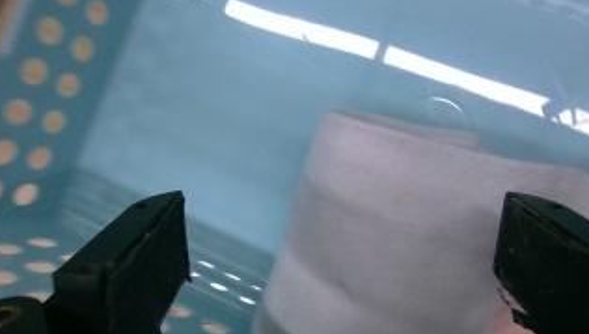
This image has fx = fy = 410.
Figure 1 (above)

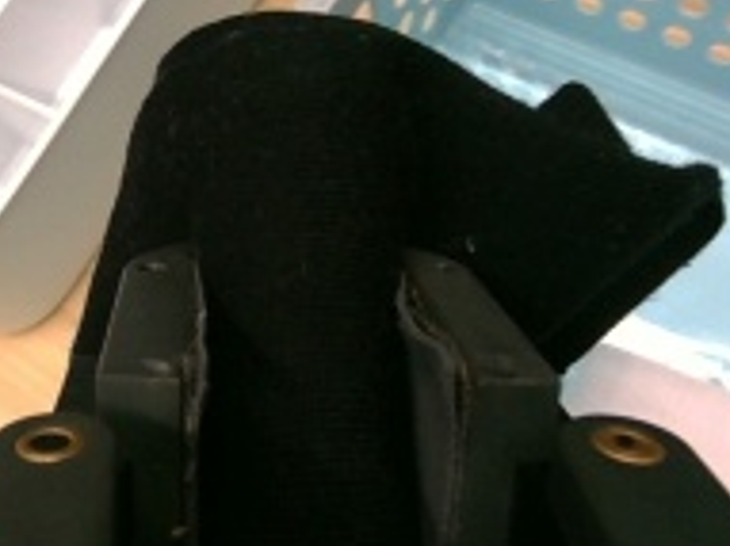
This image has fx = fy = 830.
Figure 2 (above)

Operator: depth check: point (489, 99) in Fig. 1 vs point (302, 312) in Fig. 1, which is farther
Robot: point (489, 99) in Fig. 1
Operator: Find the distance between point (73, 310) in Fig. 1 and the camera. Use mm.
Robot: 63
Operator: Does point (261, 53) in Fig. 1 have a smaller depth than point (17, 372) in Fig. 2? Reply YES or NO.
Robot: YES
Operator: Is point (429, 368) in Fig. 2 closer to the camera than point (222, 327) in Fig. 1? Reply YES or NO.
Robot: YES
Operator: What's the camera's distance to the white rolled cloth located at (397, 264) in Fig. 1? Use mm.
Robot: 109
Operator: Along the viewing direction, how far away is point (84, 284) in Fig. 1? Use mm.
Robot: 62
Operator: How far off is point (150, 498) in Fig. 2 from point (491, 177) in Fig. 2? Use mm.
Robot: 74
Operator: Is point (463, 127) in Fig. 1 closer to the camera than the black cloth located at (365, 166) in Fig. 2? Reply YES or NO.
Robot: NO
